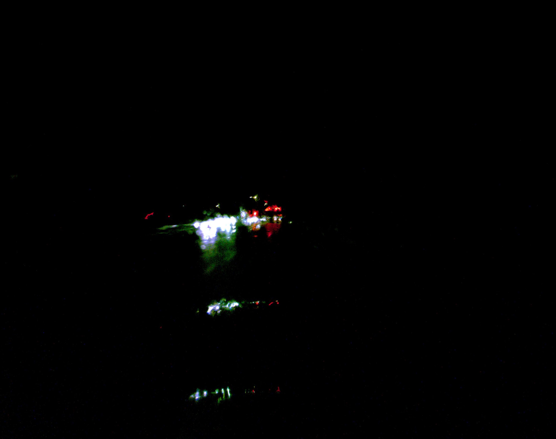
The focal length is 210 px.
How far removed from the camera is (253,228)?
2215 inches

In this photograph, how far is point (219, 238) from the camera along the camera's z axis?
51.5 feet

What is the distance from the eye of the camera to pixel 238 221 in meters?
55.8

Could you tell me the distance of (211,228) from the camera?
37413 mm

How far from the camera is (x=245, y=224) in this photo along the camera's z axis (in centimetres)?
5604

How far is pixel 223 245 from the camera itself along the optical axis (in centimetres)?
1197

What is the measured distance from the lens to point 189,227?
121ft

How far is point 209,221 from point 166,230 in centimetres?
902

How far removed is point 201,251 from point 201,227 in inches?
1138

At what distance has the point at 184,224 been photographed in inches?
1698

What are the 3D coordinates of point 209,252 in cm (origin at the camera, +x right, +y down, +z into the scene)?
(-329, 155, 949)

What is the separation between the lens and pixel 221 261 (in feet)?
24.8

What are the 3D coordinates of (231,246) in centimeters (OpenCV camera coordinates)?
(-278, 154, 1144)

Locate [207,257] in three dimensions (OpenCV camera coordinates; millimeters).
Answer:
(-2930, 1515, 8198)
